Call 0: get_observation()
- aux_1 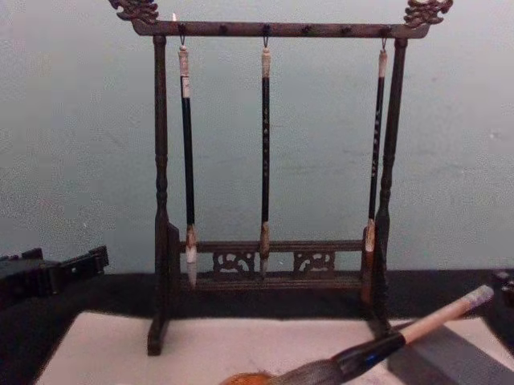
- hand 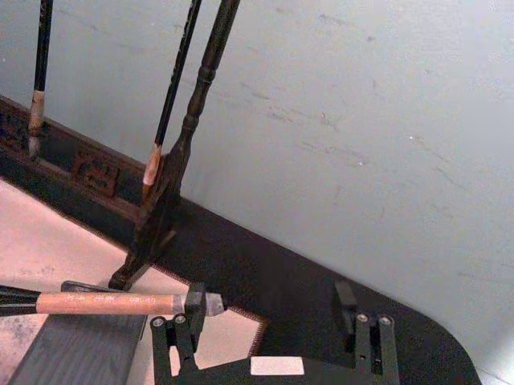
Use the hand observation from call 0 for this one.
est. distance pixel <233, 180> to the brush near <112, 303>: 27.1 centimeters
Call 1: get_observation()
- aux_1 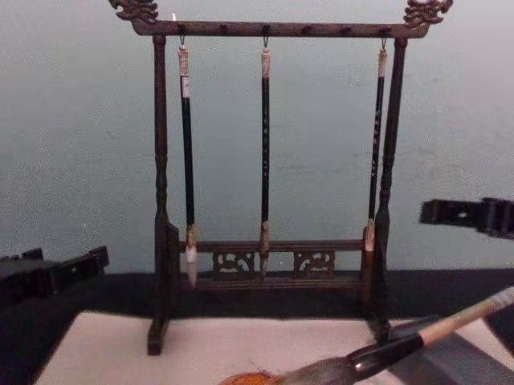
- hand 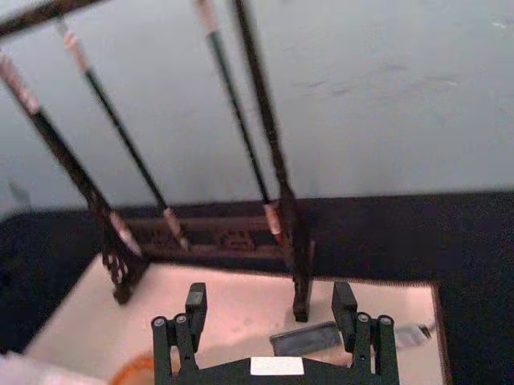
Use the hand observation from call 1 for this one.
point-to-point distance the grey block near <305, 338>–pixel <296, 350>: 1.3 centimeters
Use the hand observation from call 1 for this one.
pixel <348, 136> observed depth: 42.2 centimeters
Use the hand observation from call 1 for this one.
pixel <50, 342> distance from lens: 42.1 centimeters
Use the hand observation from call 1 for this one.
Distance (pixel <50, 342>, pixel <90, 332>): 6.0 centimeters
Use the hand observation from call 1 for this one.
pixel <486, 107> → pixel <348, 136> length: 15.4 centimeters
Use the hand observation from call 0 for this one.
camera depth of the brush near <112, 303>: 19.7 centimeters
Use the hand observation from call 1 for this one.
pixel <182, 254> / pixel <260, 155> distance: 18.7 centimeters
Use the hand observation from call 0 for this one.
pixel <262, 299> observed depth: 34.7 centimeters
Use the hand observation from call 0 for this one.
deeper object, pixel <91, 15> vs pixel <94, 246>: pixel <91, 15>
